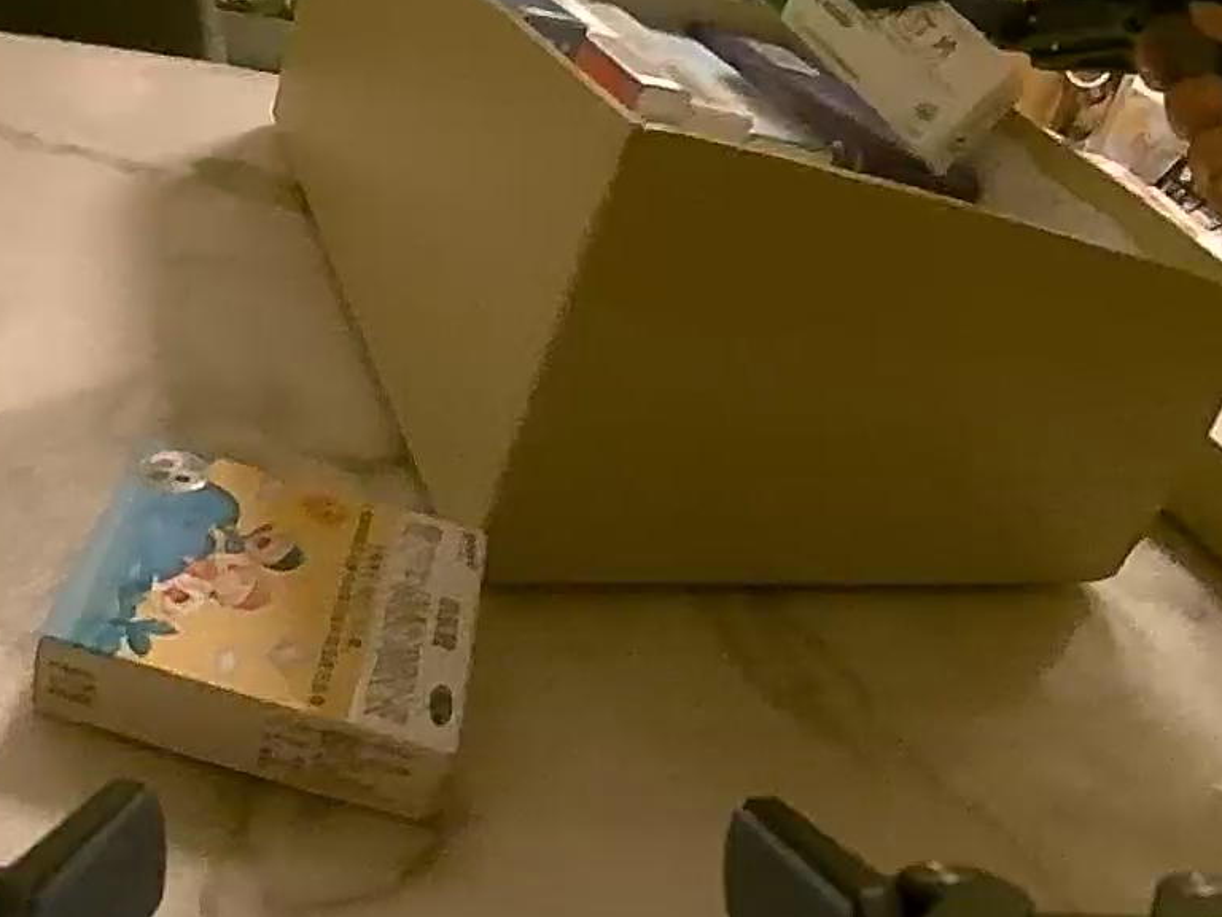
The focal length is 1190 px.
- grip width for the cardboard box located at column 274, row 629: 8 cm
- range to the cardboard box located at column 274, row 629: 21 cm
